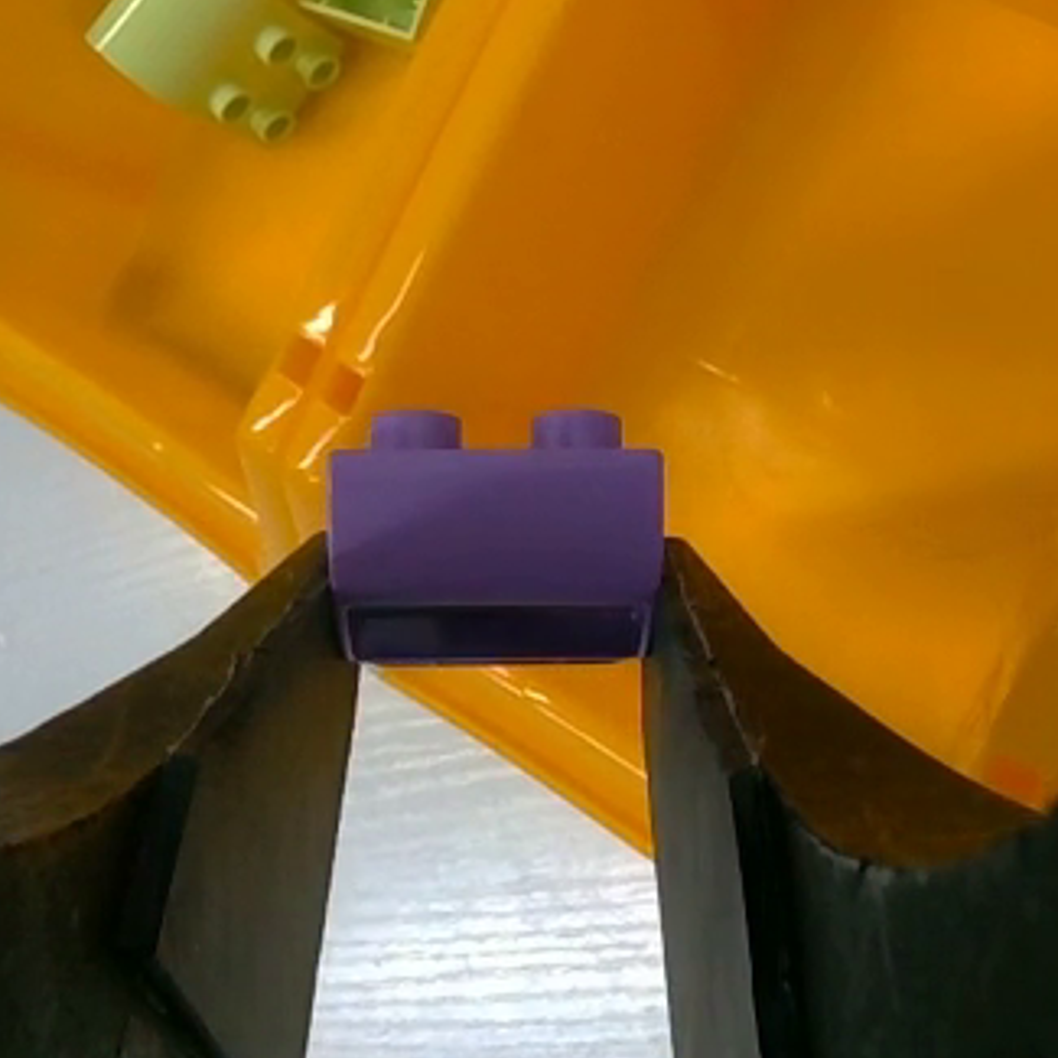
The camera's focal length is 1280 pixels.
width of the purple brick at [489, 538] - 0.02 metres.
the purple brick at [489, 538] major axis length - 0.03 metres.
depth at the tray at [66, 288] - 0.30 metres.
